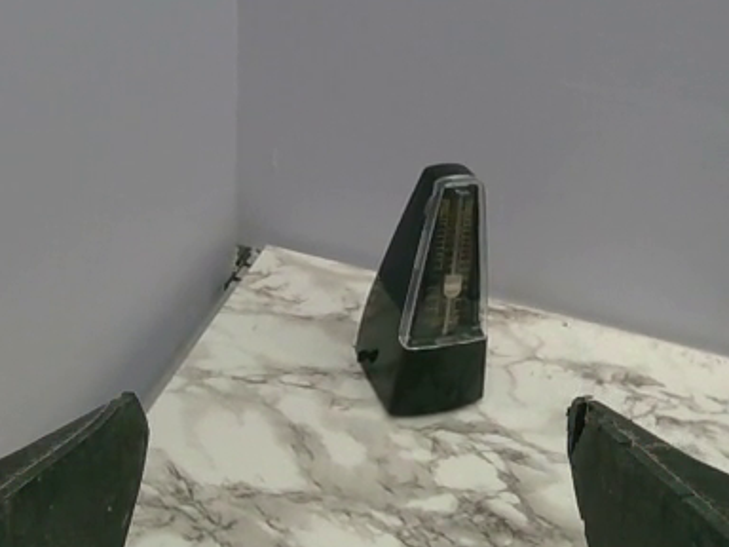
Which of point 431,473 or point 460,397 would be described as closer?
point 431,473

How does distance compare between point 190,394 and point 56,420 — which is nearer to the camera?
point 56,420

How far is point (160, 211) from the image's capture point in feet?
2.12

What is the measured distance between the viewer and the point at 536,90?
0.69 metres

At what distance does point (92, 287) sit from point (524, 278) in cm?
43.9

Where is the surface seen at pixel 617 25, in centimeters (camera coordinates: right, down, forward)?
(21.6, -21.0, 63.7)

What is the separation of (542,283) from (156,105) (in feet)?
1.39

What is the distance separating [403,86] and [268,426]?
341 mm

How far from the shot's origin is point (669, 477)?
3.85 inches

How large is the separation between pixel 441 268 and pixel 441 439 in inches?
5.82

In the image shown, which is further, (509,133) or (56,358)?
(509,133)

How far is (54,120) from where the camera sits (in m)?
0.47

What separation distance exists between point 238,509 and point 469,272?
25.7 centimetres

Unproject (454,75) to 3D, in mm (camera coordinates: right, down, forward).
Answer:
(84, -182, 698)

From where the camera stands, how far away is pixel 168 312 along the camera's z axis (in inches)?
27.82

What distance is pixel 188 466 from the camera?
0.57m

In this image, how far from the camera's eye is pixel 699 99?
0.65 meters

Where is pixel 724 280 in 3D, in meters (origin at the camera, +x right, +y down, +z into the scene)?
(0.359, 0.007, 0.729)

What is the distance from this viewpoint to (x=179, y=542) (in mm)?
514

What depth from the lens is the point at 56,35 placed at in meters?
0.46

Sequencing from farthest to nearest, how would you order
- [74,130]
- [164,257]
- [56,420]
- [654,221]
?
1. [654,221]
2. [164,257]
3. [56,420]
4. [74,130]

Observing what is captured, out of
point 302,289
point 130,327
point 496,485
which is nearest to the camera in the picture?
point 496,485

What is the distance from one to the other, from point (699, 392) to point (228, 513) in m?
0.47
